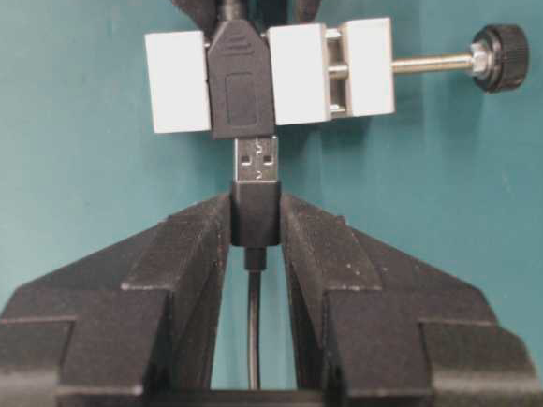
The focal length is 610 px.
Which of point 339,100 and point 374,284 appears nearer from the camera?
point 374,284

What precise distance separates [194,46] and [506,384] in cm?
12.2

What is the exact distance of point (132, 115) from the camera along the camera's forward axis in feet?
0.577

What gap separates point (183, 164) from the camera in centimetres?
17.9

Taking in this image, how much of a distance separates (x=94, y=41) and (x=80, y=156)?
0.033 meters

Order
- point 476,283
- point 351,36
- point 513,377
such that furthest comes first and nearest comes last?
point 476,283 > point 351,36 > point 513,377

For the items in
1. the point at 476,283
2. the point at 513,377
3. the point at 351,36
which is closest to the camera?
the point at 513,377

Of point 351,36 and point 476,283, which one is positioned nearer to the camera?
point 351,36

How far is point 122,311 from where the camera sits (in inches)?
3.10

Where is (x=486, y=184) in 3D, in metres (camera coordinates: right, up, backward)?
(0.067, 0.006, -0.192)

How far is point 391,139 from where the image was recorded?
0.612 ft

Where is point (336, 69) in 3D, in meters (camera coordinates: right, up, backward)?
(0.017, 0.035, -0.158)

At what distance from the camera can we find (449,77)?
0.611 ft

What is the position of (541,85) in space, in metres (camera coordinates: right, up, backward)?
(0.083, 0.036, -0.189)

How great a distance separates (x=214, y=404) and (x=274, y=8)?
13.2cm

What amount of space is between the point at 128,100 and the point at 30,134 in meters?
0.030

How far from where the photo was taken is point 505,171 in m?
0.192

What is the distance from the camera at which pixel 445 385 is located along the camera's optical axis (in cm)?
6.7

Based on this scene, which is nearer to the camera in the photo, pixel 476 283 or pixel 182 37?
pixel 182 37

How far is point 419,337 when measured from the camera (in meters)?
0.075

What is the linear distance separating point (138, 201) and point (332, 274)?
3.93 inches

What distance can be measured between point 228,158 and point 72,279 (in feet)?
0.321

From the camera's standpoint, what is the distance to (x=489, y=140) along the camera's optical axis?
0.190m
